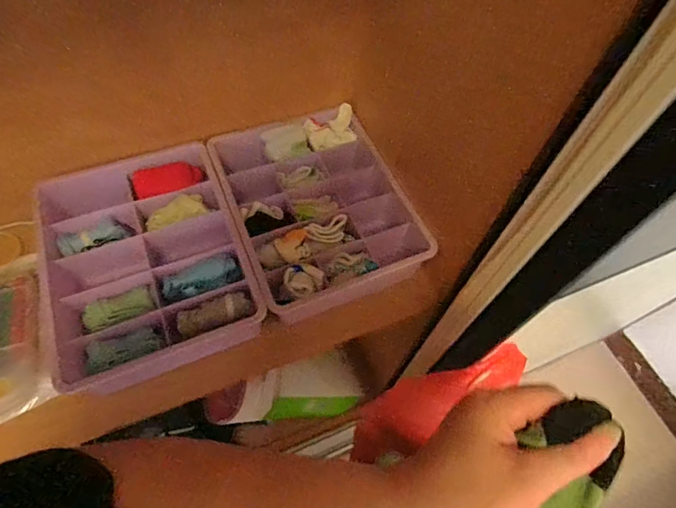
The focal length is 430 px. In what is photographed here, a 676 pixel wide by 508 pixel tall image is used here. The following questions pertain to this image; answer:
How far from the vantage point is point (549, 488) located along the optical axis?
0.703ft

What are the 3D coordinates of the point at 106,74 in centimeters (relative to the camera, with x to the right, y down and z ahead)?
(-34.1, -26.4, 62.9)

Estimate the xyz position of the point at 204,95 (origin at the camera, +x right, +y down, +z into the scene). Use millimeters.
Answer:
(-237, -280, 755)

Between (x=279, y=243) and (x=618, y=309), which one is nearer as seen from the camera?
(x=279, y=243)

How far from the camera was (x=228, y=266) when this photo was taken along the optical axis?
565mm

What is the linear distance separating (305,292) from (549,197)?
0.306m

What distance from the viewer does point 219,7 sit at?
686mm

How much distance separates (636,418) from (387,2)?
145.4cm

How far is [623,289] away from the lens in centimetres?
116.8

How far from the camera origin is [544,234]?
1.153 feet

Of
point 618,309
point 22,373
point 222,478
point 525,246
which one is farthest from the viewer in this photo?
point 618,309

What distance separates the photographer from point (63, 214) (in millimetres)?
579

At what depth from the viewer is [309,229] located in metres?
0.592

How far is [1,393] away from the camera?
0.506m

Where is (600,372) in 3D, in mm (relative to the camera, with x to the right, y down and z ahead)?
(852, 385, 1385)

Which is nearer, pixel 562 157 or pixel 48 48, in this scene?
pixel 562 157

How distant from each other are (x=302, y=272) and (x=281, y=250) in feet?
0.139

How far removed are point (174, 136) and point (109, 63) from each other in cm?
16.2

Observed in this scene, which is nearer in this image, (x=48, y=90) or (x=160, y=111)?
(x=48, y=90)

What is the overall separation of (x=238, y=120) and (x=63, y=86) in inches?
11.51

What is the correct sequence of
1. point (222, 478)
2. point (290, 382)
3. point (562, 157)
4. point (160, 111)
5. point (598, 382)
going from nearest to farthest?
point (222, 478) → point (562, 157) → point (160, 111) → point (290, 382) → point (598, 382)

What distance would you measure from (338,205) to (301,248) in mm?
93

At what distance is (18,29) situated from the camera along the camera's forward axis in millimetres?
494
